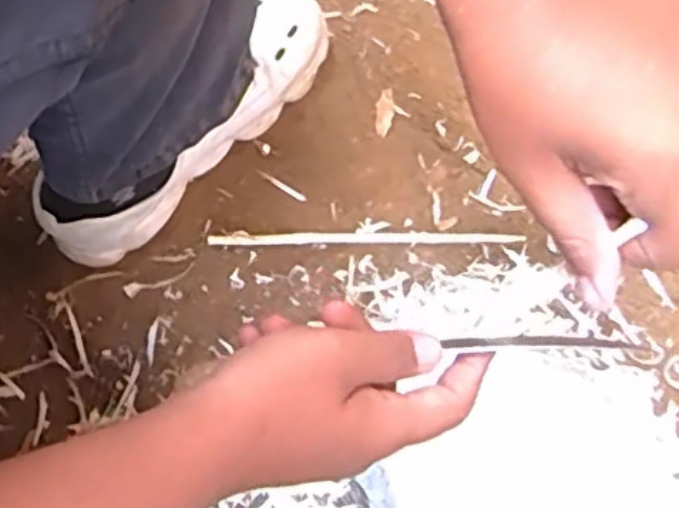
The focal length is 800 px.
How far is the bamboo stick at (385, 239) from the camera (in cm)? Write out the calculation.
Opposite edges: (207, 239), (526, 239)
Physical size ≈ 25.4 cm
Apparent size = 526 - 207 = 319 px
Distance = focal length * physical size / apparent size = 800 * 25.4 / 319 = 63.7 cm
